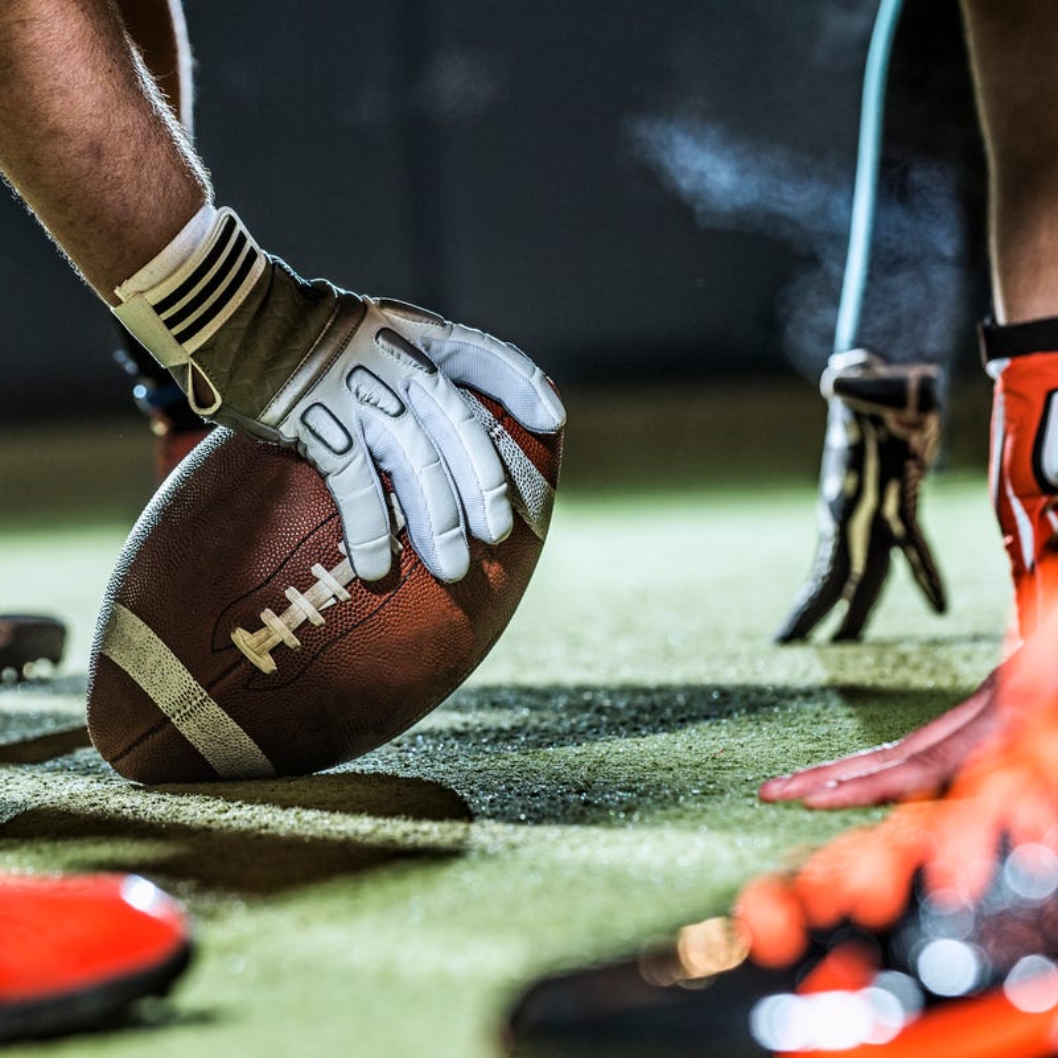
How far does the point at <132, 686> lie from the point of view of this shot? 1.209 m.
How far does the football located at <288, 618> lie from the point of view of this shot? 1.178 m.
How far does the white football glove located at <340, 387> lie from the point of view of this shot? 1.159 m.
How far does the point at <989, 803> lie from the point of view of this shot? 0.859 m.
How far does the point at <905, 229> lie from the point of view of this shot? 1.680 m.
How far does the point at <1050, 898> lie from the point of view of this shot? 0.828 m.
